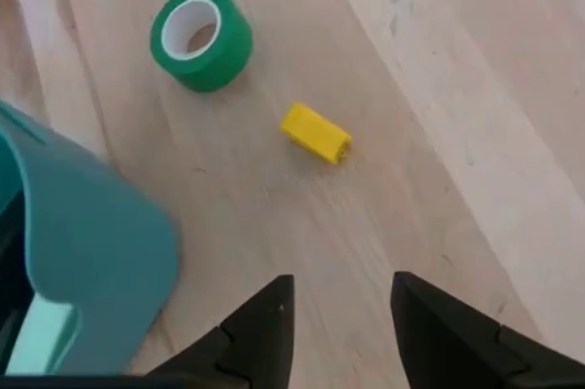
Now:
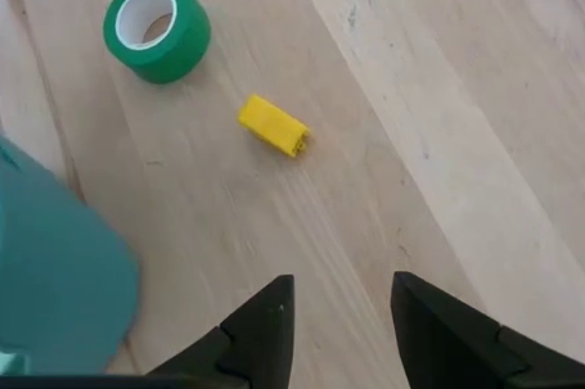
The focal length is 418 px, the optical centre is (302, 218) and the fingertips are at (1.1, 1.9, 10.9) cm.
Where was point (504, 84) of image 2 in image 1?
[552, 90]
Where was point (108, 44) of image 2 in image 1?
[154, 54]
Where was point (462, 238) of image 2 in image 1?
[507, 246]
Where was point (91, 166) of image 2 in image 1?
[137, 171]
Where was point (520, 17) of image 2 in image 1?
[569, 20]
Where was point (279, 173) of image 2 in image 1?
[320, 179]
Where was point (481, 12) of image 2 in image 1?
[528, 16]
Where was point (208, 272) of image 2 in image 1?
[247, 273]
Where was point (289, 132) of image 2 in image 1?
[332, 140]
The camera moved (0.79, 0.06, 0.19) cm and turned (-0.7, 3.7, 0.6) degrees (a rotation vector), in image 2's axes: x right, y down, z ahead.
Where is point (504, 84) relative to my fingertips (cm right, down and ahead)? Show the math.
In image 1: (552, 90)
Lens distortion: small, but the parallax is too slight for a reliable depth
Depth by eye ≈ 21.2 cm
Right of the camera ≈ 10.4 cm
Down from the camera ≈ -6.9 cm
Offset = (right, down, depth) − fingertips = (10.4, -6.9, 21.2) − (1.1, 1.9, 10.9) = (9.3, -8.8, 10.3) cm
Between the fingers? no
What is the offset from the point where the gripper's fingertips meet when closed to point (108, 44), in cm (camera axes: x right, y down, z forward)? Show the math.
In image 1: (154, 54)
Lens distortion: small, but the parallax is too slight for a reliable depth
Depth by eye ≈ 25.5 cm
Right of the camera ≈ -12.0 cm
Down from the camera ≈ -10.8 cm
Offset = (right, down, depth) − fingertips = (-12.0, -10.8, 25.5) − (1.1, 1.9, 10.9) = (-13.1, -12.7, 14.6) cm
Between the fingers? no
